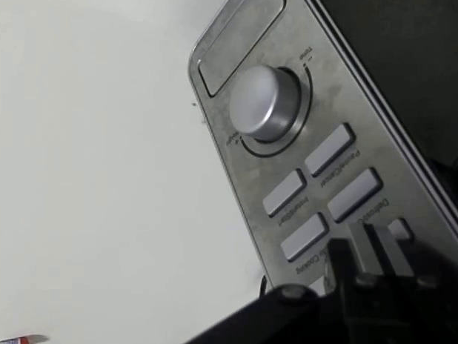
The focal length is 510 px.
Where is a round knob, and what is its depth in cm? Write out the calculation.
Position in the image: (264, 104)
Opposite edges: (253, 139), (274, 67)
Size in pixels = √((274 - 253)² + (139 - 67)²) = 75 px
True size ≈ 3.0 cm
Depth = focal length · true size / size in pixels = 510 · 3.0 / 75 = 20.4 cm
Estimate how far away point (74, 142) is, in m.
0.32
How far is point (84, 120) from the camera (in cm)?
30.7
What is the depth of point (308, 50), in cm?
20.8
